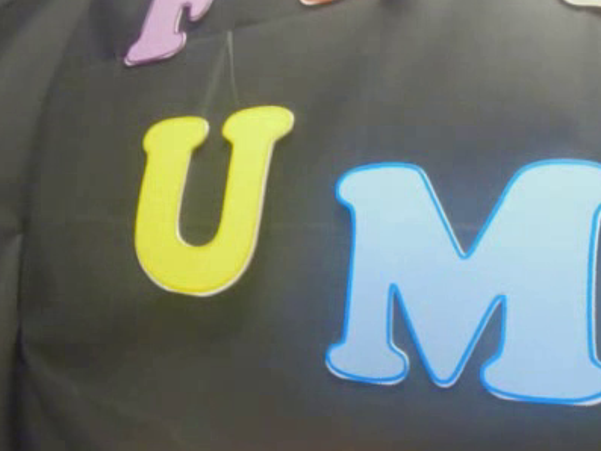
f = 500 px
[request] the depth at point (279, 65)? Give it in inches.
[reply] The camera is 27.5 inches from point (279, 65).
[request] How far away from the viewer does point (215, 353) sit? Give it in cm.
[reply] Depth: 70.0 centimetres.
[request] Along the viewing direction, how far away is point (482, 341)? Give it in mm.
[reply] Maybe 477 millimetres.
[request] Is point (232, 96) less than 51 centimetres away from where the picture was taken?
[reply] no
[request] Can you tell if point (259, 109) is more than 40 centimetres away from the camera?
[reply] yes
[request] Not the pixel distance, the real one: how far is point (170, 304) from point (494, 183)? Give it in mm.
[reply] 511 millimetres or so.
